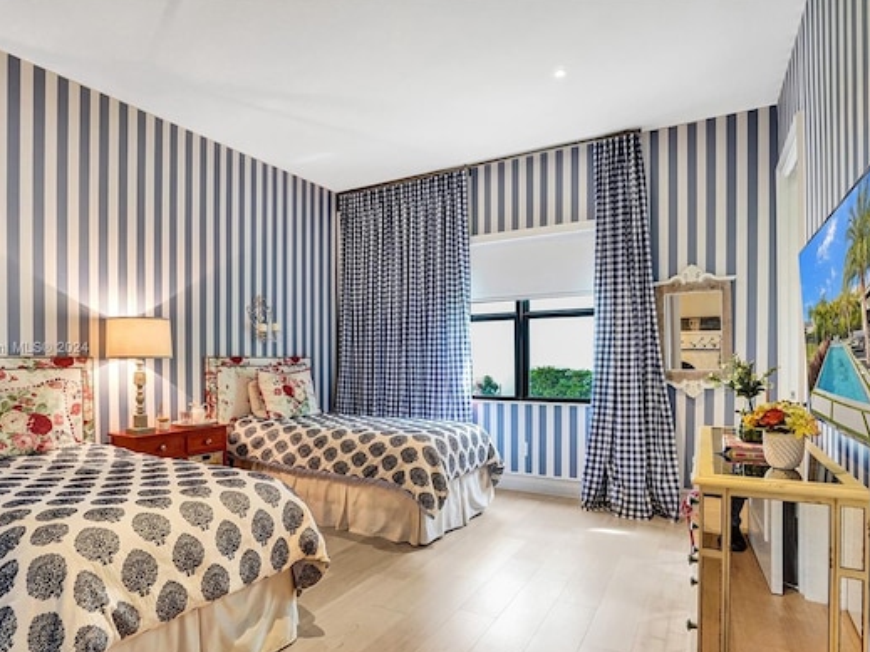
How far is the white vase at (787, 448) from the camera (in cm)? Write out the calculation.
Opposite edges: (762, 448), (805, 448)
Real size: about 13.1 cm
Size in the image = 805 - 762 = 43 px
Focal length: about 560 px
Distance from the camera = focal length * real size / size in the image = 560 * 13.1 / 43 = 170.6 cm
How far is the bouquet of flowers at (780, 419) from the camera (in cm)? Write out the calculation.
Opposite edges: (742, 416), (818, 427)
Real size: about 23.8 cm
Size in the image = sqrt((818 - 742)^2 + (427 - 416)^2) = 77 px
Distance from the camera = focal length * real size / size in the image = 560 * 23.8 / 77 = 173.1 cm
